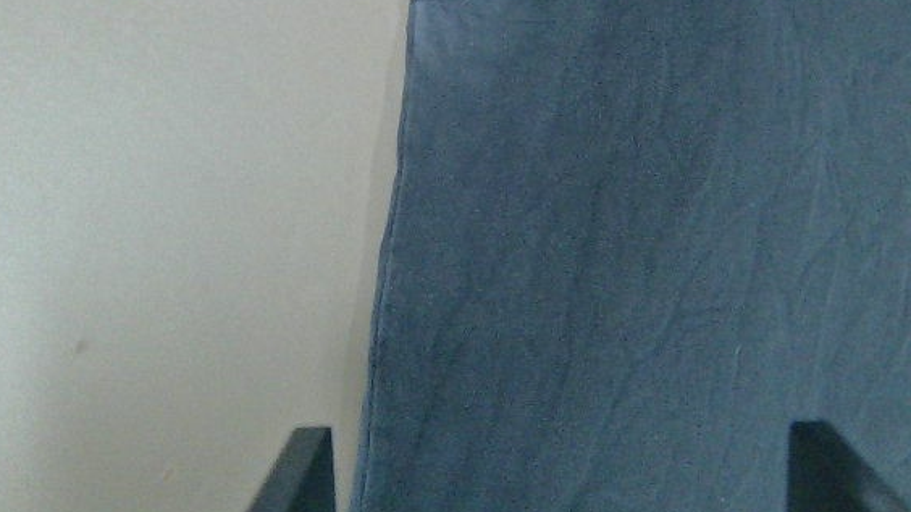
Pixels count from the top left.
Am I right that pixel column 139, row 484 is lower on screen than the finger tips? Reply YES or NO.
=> YES.
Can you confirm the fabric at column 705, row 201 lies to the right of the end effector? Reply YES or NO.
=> YES
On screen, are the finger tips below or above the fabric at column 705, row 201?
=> In the picture, the finger tips are below the fabric at column 705, row 201.
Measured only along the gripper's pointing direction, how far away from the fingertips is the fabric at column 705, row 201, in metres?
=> Around 0.135 metres forward.
